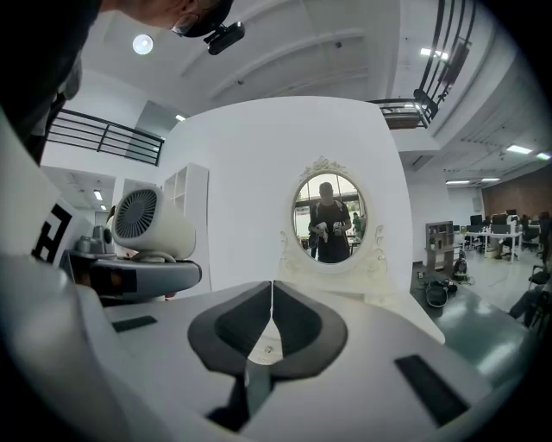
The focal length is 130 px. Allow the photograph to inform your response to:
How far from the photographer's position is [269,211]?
93.1 centimetres

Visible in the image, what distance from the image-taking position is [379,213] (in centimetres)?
60.7

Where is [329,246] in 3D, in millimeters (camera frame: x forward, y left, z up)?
(751, -321, -174)

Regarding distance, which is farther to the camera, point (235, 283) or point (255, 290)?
point (235, 283)

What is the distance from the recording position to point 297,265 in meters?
0.802

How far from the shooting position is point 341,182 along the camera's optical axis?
0.729m

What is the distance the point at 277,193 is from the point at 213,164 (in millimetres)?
930

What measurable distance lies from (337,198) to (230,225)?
879mm

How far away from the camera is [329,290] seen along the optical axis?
0.677m

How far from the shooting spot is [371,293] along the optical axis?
0.501 meters

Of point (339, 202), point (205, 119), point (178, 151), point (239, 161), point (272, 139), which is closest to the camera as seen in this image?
point (339, 202)

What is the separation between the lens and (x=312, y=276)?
0.751m

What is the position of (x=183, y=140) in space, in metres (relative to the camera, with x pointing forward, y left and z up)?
(1.911, 1.739, 1.453)

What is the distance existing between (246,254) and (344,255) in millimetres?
715

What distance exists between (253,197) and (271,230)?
1.004 ft

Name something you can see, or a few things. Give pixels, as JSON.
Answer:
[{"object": "hair dryer", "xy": [148, 224]}, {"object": "oval mirror", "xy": [328, 217]}]

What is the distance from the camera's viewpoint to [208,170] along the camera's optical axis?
135.6 cm

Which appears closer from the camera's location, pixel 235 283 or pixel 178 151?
pixel 235 283
